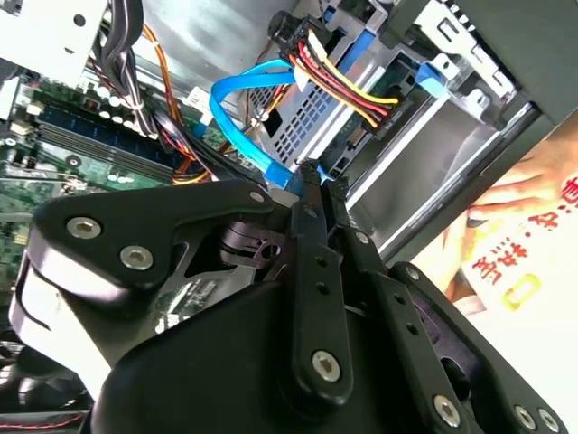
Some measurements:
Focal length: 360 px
* **measured depth of the perforated silver cage at (312, 117):** 0.214 meters.
* **pixel (130, 402) distance from the perforated silver cage at (312, 117):** 0.187 meters.
* **proximity winner pixel (570, 132) vs pixel (484, 287):** Pixel (570, 132).
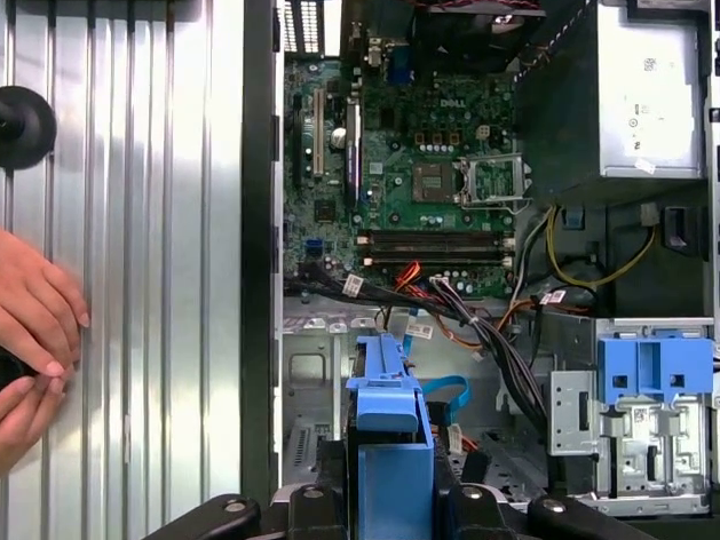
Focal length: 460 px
* **measured depth of the carrier at (389, 435):** 0.126 meters.
* **the carrier at (389, 435) distance from the cage at (313, 379):** 0.354 meters.
* **proximity winner pixel (377, 298) vs the cage at (313, 379):** Pixel (377, 298).
